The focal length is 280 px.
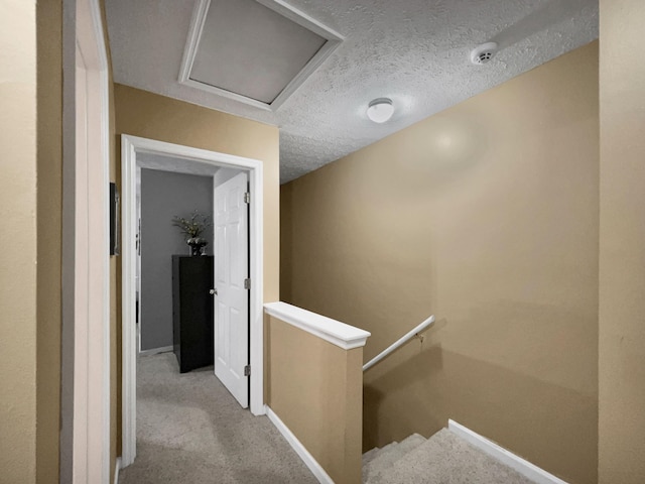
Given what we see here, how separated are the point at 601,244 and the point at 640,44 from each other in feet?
2.03

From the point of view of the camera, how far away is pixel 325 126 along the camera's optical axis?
2430 mm

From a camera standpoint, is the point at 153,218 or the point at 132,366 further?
the point at 153,218

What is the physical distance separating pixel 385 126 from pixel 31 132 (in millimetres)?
2437

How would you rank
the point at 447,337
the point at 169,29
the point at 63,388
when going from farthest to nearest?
the point at 447,337, the point at 169,29, the point at 63,388

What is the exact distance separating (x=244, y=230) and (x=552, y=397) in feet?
7.63

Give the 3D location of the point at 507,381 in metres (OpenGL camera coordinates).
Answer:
(1.17, -0.88, -1.79)

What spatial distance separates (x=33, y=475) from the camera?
0.38 m

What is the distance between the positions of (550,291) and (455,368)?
0.86 metres

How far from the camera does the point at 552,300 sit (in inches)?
63.4

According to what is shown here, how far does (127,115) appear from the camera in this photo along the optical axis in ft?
5.88

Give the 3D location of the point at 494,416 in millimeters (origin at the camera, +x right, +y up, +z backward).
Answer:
(1119, -1139, -1847)

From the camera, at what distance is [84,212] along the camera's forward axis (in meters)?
1.08

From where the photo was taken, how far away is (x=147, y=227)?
3.64 meters

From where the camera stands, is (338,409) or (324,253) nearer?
(338,409)

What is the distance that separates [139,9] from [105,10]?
14 cm

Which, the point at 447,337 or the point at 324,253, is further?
the point at 324,253

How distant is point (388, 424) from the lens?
262cm

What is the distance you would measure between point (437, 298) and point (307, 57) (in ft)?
6.18

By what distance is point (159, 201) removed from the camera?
370cm

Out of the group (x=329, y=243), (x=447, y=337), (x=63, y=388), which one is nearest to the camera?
(x=63, y=388)

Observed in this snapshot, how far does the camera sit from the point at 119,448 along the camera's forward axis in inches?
68.1

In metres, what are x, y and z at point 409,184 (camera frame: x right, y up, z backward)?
(0.77, 0.51, -2.49)
